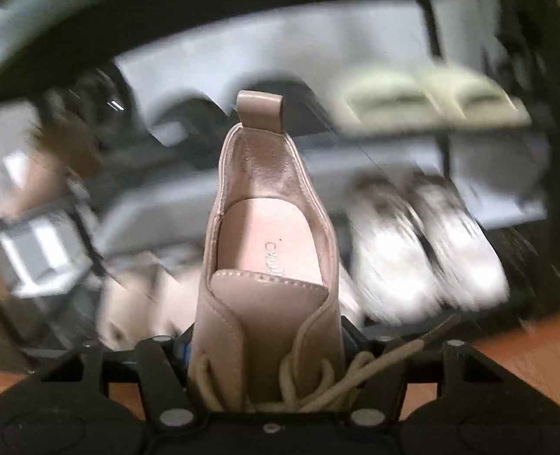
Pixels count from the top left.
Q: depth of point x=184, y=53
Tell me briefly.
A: 1.48 m from the camera.
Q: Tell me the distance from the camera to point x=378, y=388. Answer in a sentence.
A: The camera is 0.07 m from point x=378, y=388.
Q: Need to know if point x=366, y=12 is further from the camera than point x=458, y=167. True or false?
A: true
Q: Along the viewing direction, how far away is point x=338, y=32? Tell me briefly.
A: 1.41 m from the camera.
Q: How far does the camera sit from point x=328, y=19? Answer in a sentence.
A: The depth is 1.39 m.
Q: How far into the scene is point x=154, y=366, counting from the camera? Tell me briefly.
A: Around 0.07 m.
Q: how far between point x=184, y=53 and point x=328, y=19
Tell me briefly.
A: Roughly 0.75 m in a straight line.
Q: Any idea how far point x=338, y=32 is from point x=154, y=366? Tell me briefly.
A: About 1.71 m, straight-line.
